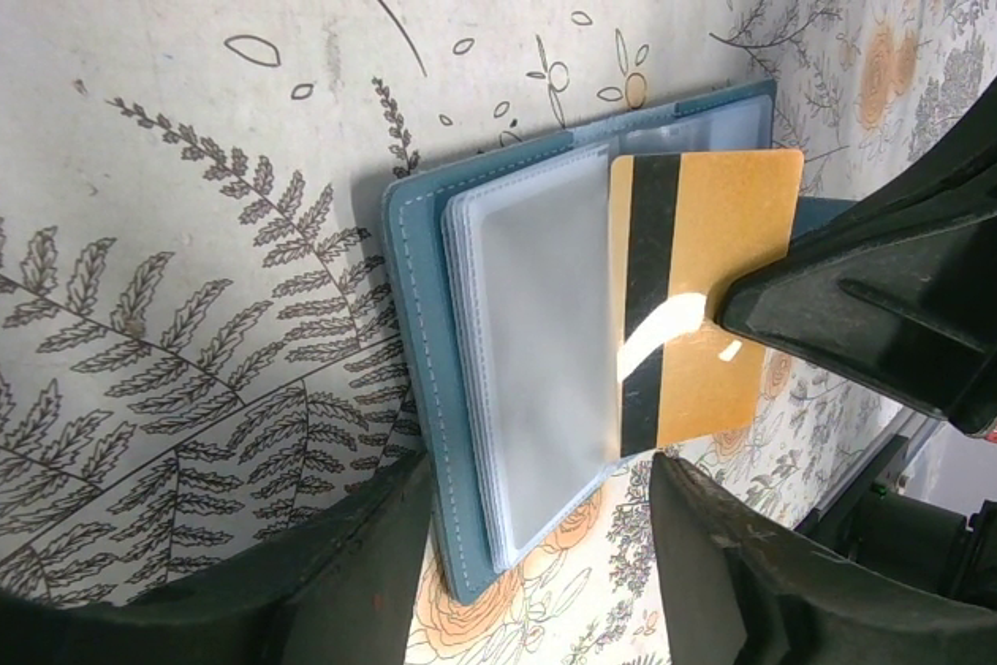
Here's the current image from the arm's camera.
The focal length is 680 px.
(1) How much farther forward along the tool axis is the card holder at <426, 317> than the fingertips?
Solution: 0.015 meters
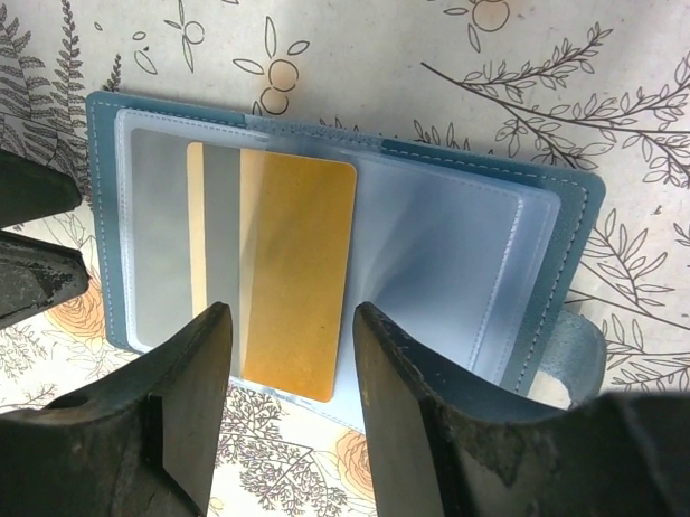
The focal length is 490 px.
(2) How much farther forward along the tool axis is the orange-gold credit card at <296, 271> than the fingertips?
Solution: 0.012 meters
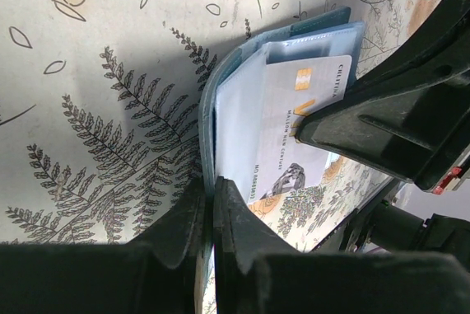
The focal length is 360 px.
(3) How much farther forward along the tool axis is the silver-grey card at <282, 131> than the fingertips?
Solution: 0.045 meters
